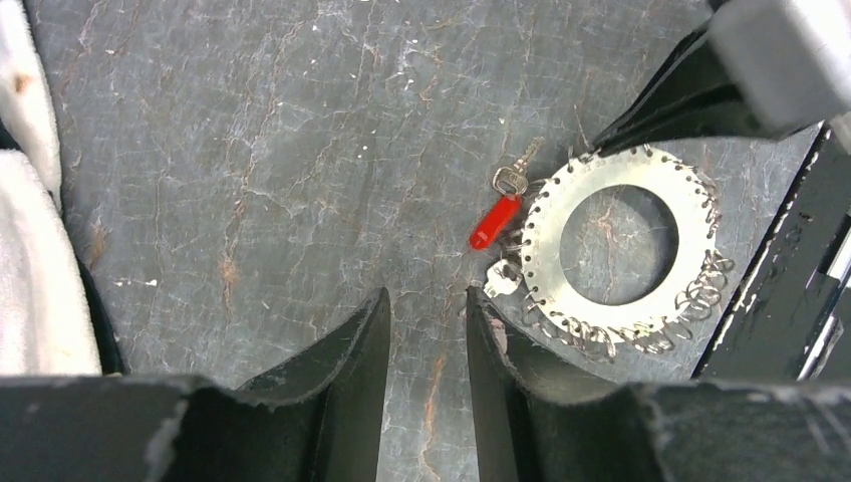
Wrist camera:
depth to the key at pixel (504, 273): 12.4 inches
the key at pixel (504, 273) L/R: right
